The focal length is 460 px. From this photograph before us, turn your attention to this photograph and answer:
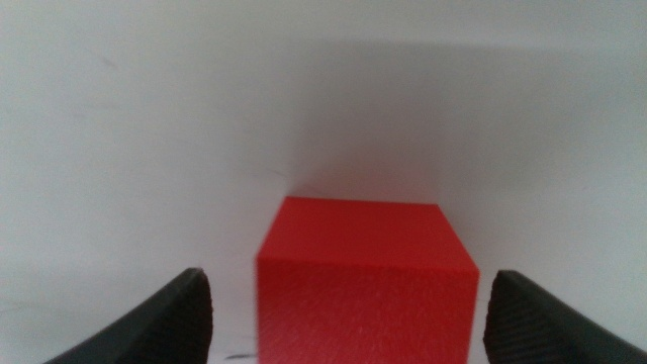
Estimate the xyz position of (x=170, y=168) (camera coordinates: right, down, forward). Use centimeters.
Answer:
(-4.8, -0.5, 15.1)

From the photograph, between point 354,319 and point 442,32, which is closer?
point 354,319

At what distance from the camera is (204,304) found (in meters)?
0.116

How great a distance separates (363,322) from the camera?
10.3 centimetres

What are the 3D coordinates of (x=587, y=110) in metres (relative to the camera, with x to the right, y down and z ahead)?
(0.081, -0.022, 0.137)

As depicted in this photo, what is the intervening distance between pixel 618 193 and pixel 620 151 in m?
0.013

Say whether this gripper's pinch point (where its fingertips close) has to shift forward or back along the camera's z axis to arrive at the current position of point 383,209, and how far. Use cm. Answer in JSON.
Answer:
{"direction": "forward", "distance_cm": 2.1}

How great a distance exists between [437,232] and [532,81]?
55 mm

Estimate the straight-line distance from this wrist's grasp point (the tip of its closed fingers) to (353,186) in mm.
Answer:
42

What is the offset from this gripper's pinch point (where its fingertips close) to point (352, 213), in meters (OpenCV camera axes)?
(0.003, -0.023, 0.016)

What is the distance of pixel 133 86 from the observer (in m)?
0.146

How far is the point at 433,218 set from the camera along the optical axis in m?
0.134

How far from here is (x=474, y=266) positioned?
4.06 inches

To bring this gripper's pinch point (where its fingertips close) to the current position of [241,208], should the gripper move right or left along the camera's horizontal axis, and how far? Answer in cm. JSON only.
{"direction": "left", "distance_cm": 3.3}

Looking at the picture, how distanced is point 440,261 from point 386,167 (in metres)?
0.047

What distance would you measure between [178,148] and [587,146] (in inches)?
5.02

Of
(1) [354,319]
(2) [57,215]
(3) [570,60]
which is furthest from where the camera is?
(2) [57,215]

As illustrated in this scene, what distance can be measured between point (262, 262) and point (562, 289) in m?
0.105

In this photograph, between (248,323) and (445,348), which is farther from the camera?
(248,323)

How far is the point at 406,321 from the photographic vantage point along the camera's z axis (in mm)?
103

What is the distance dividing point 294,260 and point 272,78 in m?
0.065

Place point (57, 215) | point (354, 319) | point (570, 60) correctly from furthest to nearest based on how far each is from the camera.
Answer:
point (57, 215), point (570, 60), point (354, 319)

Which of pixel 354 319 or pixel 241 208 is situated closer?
pixel 354 319

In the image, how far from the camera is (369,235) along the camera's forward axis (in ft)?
0.388

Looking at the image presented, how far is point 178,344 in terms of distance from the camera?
9.8cm

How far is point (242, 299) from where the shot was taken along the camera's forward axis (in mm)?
159

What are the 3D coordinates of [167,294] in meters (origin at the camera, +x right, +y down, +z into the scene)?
(-0.033, 0.024, 0.100)
